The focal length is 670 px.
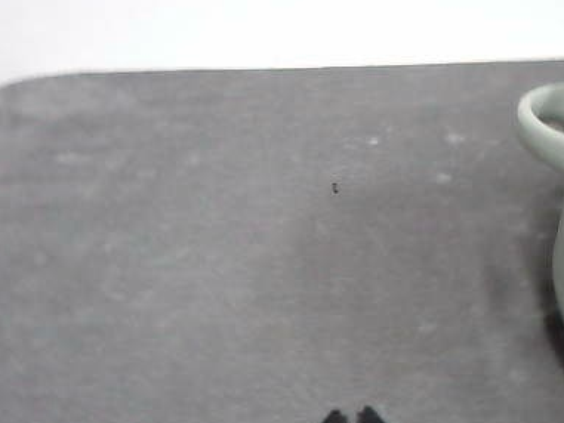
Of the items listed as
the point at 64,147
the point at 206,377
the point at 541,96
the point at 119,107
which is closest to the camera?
the point at 541,96

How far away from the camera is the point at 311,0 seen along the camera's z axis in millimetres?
713

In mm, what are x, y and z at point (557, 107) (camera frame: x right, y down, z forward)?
(106, -41, 254)

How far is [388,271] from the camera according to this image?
1.246ft

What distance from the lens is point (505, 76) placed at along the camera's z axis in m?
0.680

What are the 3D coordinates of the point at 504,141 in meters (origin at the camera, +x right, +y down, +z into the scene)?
(0.178, -0.057, 0.532)

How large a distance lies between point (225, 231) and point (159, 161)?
0.131 metres

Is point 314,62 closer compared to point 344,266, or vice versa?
point 344,266

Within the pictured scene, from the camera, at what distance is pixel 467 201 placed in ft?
1.459

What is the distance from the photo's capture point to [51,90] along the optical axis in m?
0.729

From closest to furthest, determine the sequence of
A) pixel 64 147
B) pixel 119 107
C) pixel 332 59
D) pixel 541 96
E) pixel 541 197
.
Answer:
pixel 541 96
pixel 541 197
pixel 64 147
pixel 119 107
pixel 332 59

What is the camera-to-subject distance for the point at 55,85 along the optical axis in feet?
2.460

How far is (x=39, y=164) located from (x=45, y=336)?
23.1 centimetres

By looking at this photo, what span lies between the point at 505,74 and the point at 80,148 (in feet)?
1.364

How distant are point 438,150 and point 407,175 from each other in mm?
52

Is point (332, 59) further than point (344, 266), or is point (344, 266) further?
point (332, 59)

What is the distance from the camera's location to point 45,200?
49.3 centimetres

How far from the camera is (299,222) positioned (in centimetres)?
43.9

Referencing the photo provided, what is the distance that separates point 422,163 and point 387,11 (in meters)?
0.265

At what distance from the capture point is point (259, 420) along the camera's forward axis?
0.937 feet

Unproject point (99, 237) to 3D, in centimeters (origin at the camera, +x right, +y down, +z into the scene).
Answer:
(-11.3, 1.7, 44.0)

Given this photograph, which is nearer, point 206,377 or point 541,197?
point 206,377

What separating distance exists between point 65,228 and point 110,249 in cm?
4.6
